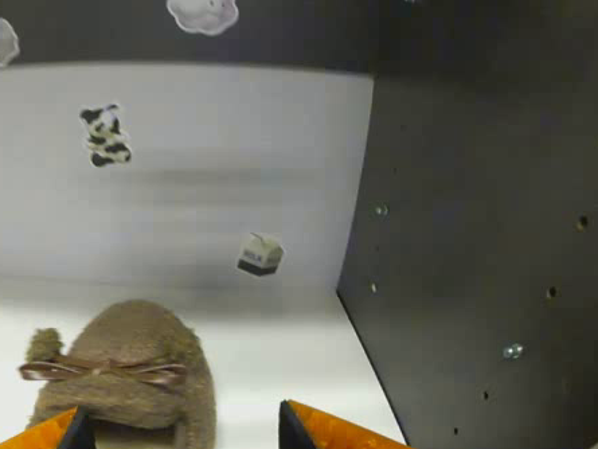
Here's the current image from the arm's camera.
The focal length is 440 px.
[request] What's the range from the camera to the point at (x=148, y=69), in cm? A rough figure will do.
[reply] 28 cm.
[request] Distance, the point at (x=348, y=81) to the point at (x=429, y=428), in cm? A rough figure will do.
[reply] 27 cm.
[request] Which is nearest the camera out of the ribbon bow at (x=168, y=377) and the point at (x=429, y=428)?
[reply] The ribbon bow at (x=168, y=377).
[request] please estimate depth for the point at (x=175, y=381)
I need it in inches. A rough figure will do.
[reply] 7 in.
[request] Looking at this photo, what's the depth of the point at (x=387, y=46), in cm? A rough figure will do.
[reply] 28 cm.
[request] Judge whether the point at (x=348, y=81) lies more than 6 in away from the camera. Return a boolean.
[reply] True
